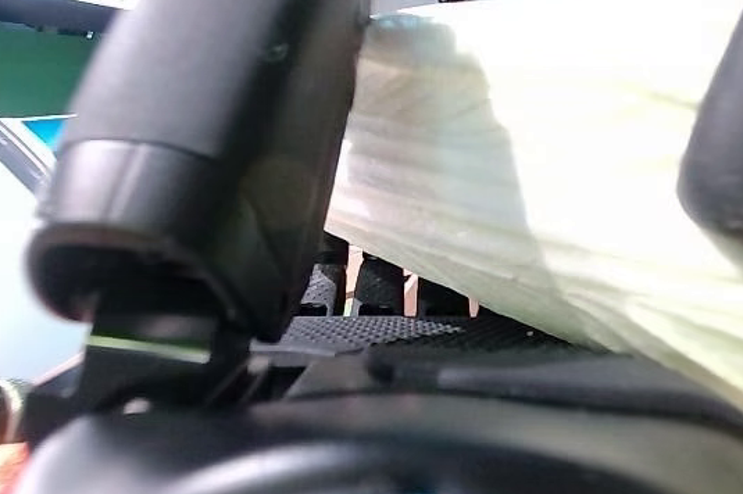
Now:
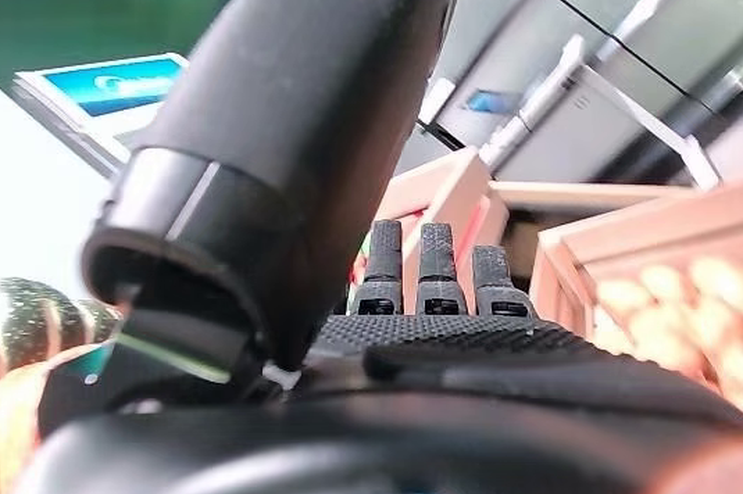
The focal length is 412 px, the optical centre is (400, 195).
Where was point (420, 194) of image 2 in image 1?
hidden
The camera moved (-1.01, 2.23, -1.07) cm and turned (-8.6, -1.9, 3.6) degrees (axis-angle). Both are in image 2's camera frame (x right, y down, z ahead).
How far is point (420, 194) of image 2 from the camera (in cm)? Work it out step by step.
Match in image 1: hidden, so can't triangulate
Estimated depth: about 56.5 cm
